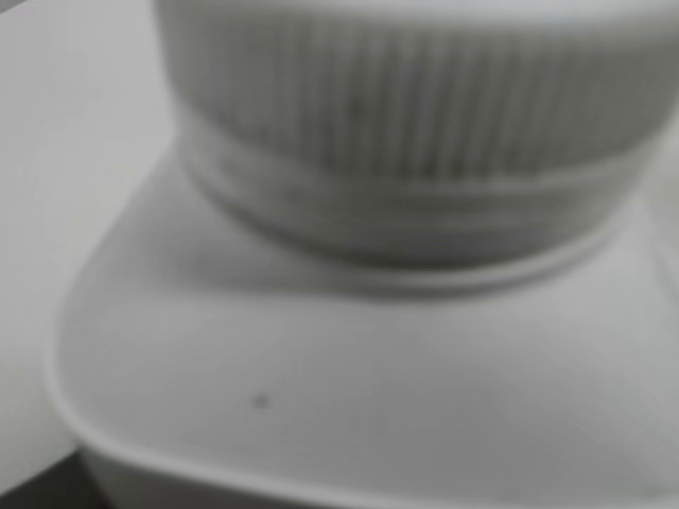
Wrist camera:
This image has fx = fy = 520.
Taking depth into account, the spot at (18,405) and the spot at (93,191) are 77 mm apart.
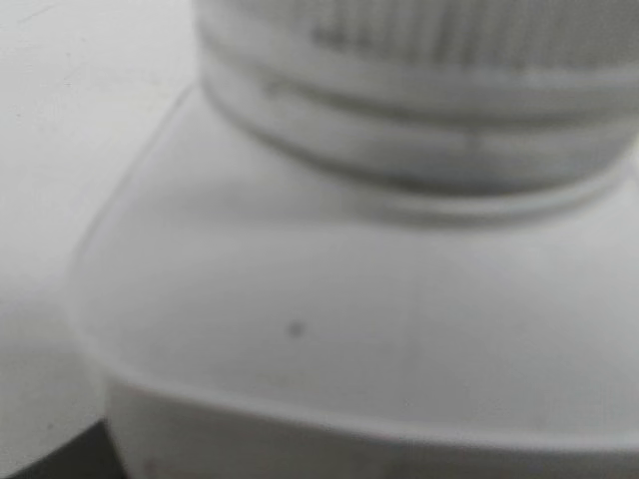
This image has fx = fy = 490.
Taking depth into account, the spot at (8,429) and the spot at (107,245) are 60 mm apart.
